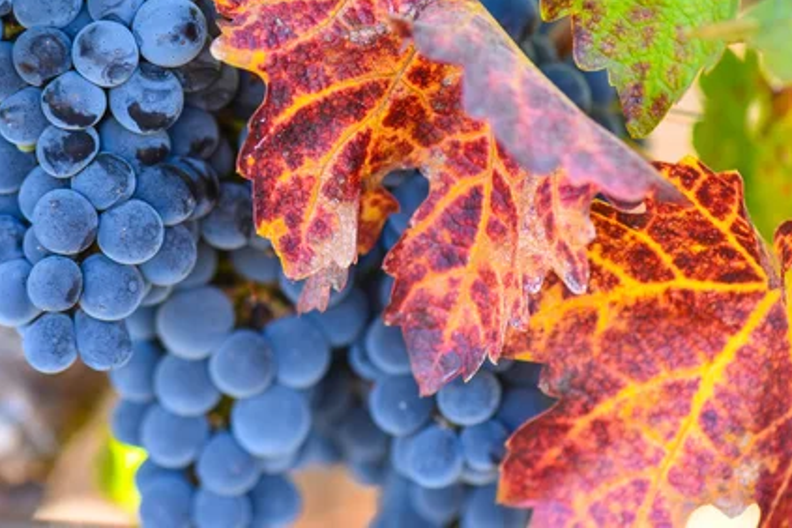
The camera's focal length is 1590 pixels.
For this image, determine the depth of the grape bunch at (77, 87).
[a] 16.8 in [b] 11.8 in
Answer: b
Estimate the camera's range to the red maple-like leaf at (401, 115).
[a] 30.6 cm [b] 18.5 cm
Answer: a
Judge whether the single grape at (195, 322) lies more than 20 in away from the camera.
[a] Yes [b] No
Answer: b
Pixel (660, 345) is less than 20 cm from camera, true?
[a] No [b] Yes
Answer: a
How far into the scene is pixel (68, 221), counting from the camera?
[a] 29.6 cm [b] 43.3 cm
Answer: a
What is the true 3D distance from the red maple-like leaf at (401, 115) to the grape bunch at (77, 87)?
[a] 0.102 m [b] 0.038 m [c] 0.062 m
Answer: c
